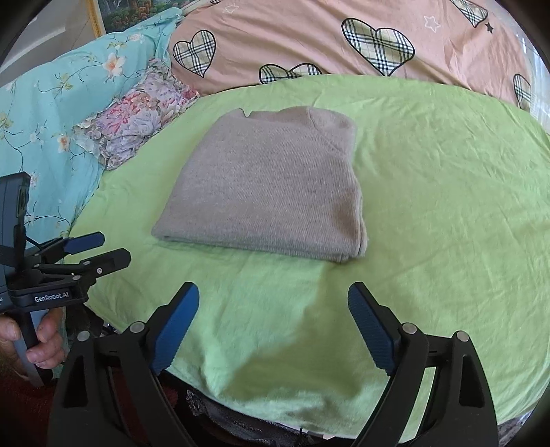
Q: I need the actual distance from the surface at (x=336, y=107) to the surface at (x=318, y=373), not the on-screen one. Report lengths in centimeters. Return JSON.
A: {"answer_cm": 47.1}
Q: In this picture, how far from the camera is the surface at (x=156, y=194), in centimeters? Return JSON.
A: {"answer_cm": 33.3}
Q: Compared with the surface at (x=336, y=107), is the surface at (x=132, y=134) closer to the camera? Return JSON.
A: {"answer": false}
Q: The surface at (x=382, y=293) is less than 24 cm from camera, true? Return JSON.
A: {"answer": true}
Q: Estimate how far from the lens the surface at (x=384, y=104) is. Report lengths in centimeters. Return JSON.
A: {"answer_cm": 36.8}
